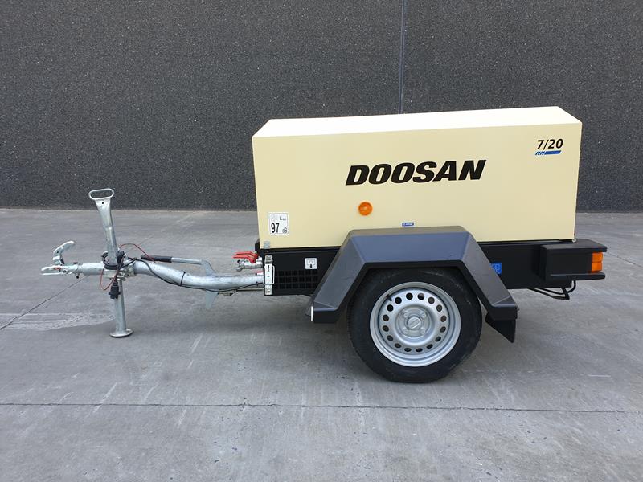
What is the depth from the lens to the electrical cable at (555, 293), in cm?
209.1
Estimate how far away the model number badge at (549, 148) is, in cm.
196.9
